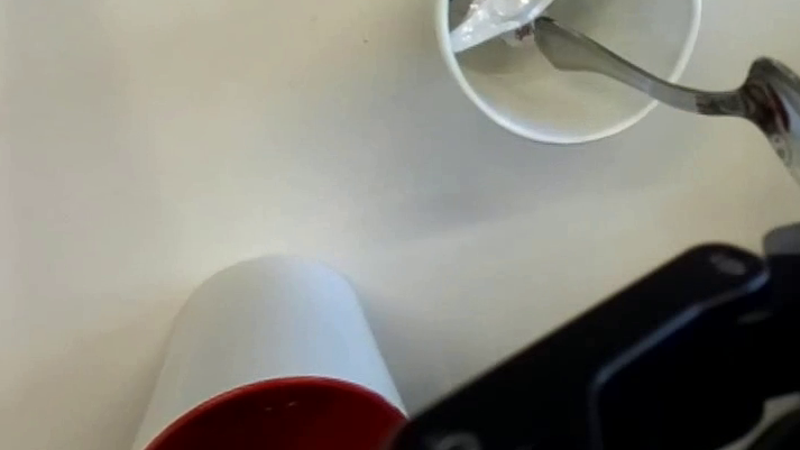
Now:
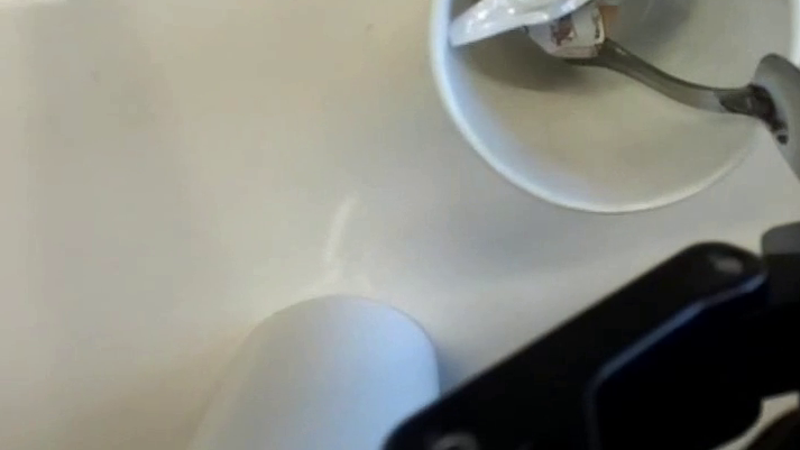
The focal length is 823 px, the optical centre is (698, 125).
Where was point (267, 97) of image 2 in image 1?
[226, 79]
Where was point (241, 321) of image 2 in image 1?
[192, 281]
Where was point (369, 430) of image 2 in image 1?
[343, 343]
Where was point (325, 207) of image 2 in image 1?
[274, 175]
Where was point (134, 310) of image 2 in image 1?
[92, 273]
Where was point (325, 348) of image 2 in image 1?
[285, 291]
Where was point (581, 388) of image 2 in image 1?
on the gripper
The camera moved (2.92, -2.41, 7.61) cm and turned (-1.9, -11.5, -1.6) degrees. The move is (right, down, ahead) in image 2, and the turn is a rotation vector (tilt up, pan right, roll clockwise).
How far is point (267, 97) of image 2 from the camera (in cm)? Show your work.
In image 1: (226, 79)
Lens distortion: small
Corrected for the turn = (226, 79) rotated by (1.9, 11.5, 1.6) degrees = (426, 47)
Parallax in x = 426 - 267 = 159 px
Pixels from centre = 426 - 698 = -272 px
Depth = (focal length * move right - pixels from centre * move ahead) / parallax = (823 * 2.92 - (-272) * 7.61) / 159 = (2403.16 - (-2069.92)) / 159 = 4473.08 / 159 = 28.1 cm
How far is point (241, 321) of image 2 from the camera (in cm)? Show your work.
In image 1: (192, 281)
Lens distortion: small
Corrected for the turn = (192, 281) rotated by (1.9, 11.5, 1.6) degrees = (396, 229)
Parallax in x = 396 - 241 = 155 px
Pixels from centre = 396 - 698 = -302 px
Depth = (focal length * move right - pixels from centre * move ahead) / parallax = (823 * 2.92 - (-302) * 7.61) / 155 = (2403.16 - (-2298.22)) / 155 = 4701.38 / 155 = 30.3 cm
